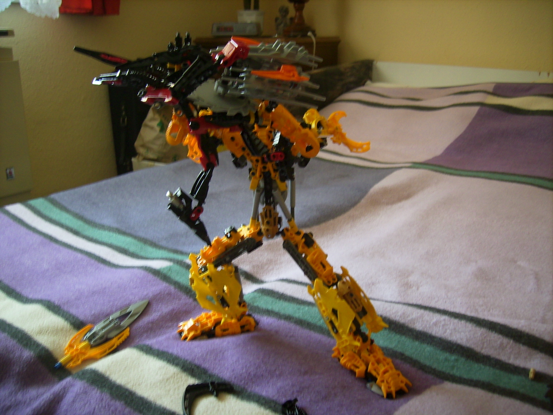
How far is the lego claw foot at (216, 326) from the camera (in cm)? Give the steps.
Edges: (177, 330), (254, 320)
Physical size ≈ 11.1 cm
Size in the image = √((254 − 177)² + (330 − 320)²) = 78 px
Focal length ≈ 510 px
Distance = focal length × physical size ÷ size in the image = 510 × 11.1 ÷ 78 = 72.6 cm
